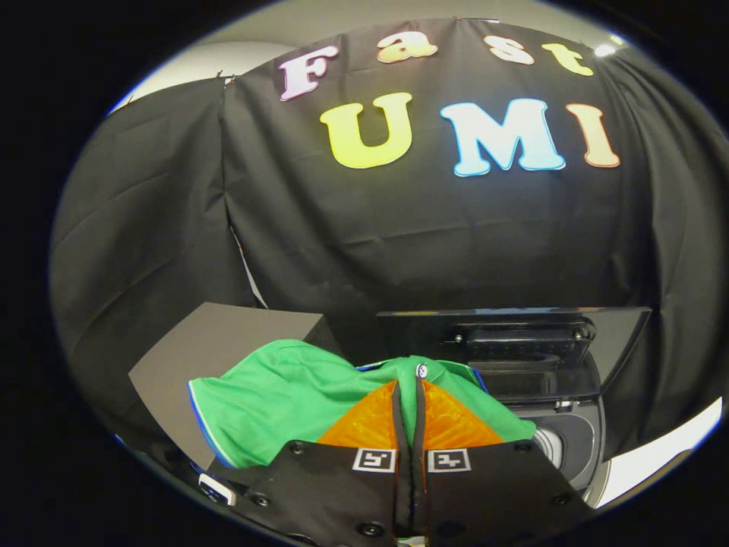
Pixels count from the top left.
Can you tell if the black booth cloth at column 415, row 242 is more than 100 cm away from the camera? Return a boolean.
False
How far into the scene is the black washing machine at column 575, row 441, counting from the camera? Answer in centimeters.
21.6 cm.
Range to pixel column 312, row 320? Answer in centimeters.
35.2 cm.
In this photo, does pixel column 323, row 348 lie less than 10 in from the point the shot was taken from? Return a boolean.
False
